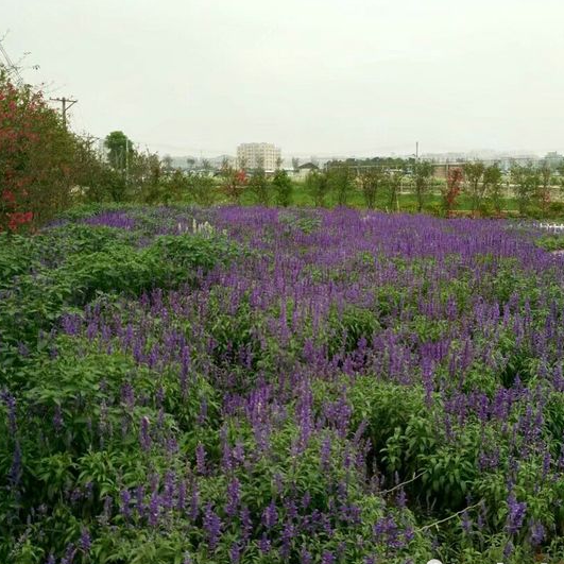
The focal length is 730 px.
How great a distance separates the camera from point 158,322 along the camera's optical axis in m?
5.16

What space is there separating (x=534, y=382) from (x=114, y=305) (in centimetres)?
307

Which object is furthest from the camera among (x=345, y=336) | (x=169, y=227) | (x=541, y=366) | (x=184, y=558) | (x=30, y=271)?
(x=169, y=227)

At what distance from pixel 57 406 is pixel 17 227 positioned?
30.2 ft

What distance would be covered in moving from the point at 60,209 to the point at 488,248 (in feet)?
34.3

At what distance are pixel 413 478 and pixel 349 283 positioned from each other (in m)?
3.81

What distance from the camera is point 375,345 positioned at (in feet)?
17.2

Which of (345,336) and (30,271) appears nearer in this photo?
(345,336)

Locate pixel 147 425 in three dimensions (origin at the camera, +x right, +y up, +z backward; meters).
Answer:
(-0.62, -0.66, -3.38)

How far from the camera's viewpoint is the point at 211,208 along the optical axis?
17829 millimetres

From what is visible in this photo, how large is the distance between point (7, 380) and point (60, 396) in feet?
2.23

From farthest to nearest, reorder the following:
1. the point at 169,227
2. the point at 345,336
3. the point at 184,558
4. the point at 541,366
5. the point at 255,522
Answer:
the point at 169,227 > the point at 345,336 > the point at 541,366 > the point at 255,522 > the point at 184,558

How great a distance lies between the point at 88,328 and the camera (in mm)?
4727

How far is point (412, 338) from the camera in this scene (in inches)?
206

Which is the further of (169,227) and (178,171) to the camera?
(178,171)

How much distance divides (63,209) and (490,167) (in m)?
14.9

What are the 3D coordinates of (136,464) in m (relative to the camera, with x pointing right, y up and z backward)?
(-0.62, -0.78, -3.15)

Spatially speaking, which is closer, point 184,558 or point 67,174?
point 184,558

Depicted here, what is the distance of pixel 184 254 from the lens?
746cm

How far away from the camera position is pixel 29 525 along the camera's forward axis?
2.88m

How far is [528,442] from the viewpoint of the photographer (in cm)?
381

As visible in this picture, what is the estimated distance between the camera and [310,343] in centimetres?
495

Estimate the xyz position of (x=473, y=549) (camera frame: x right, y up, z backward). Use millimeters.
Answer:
(820, -1148, -3107)
